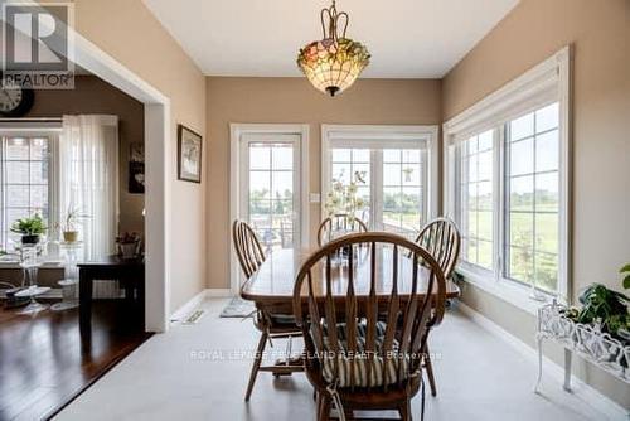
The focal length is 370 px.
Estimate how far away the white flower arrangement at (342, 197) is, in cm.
263.5
